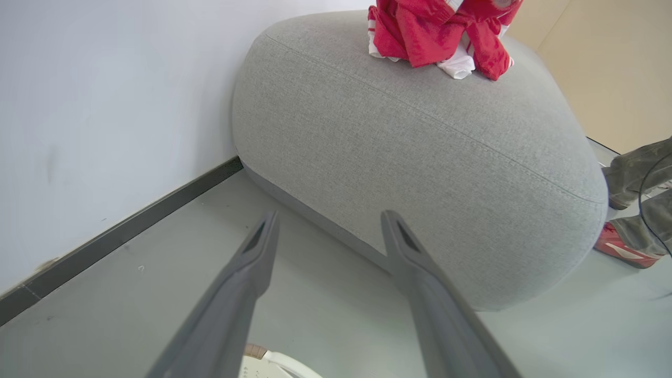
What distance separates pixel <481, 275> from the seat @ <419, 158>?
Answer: Straight line: 17.7 cm.
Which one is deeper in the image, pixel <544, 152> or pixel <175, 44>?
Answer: Pixel <175, 44> is the more distant one.
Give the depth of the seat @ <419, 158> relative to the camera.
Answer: It's about 30.2 cm away.
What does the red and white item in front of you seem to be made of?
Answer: Fabric
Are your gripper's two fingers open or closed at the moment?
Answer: Your gripper's fingers are open, with a gap between them.
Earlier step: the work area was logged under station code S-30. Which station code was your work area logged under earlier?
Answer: S-30
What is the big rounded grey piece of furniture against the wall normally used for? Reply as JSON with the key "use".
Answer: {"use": "sitting on"}
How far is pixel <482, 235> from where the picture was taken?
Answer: That's 30.6 cm.
